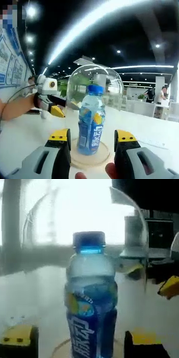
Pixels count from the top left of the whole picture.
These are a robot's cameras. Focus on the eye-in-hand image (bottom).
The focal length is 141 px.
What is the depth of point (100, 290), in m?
0.156
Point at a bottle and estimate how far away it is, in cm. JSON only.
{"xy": [92, 304], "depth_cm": 15.6}
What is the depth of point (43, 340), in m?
0.287
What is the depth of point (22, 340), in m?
0.082
